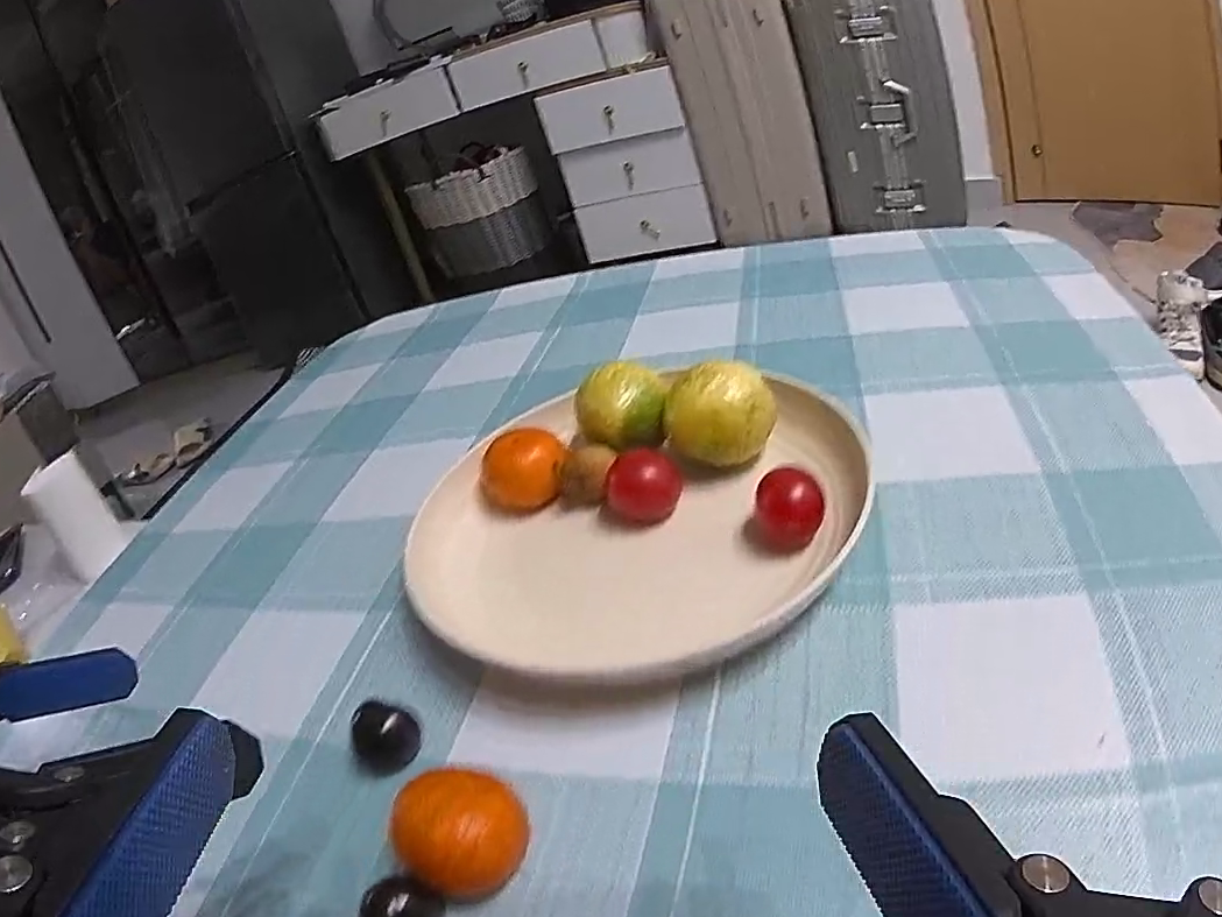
### If two balls were rolled at equal speed straight from the camera, one to the orange at (457, 825) and one to the red tomato at (644, 482), which object would be hit first, the orange at (457, 825) or the red tomato at (644, 482)?
the orange

### To reach the orange at (457, 825) starting at the red tomato at (644, 482), which would be the wrong way to move in the image, left or right?
right

### Suppose the orange at (457, 825) leans over sideways onto the red tomato at (644, 482). Which side of the orange at (457, 825) should be propped, right or left, camera's view?
right

### In a depth visualization where nearer surfaces are drawn brighter, which would appear brighter, the orange at (457, 825) or the red tomato at (644, 482)?
the orange

